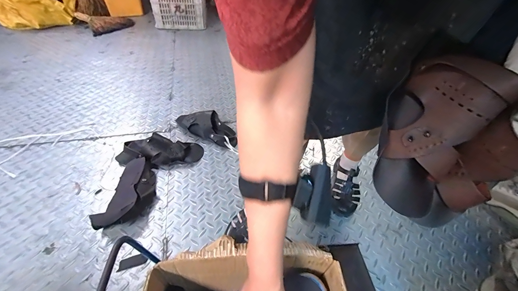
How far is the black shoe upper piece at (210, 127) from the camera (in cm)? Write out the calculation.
Edge pixels: (178, 117), (237, 143)
Physical span ≈ 25.3 cm
Span in pixels = √((237 − 178)² + (143 − 117)²) = 64 px
Focal length ≈ 230 px
Depth = focal length × physical span ÷ span in pixels = 230 × 25.3 ÷ 64 = 90.9 cm
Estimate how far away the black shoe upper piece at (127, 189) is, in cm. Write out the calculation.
Edge pixels: (145, 158), (93, 229)
Physical span ≈ 26.3 cm
Span in pixels = √((145 − 93)² + (229 − 158)²) = 88 px
Depth = focal length × physical span ÷ span in pixels = 230 × 26.3 ÷ 88 = 68.7 cm
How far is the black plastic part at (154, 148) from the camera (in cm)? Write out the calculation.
Edge pixels: (123, 147), (203, 153)
Physical span ≈ 28.1 cm
Span in pixels = √((203 − 123)² + (153 − 147)²) = 80 px
Depth = focal length × physical span ÷ span in pixels = 230 × 28.1 ÷ 80 = 80.8 cm
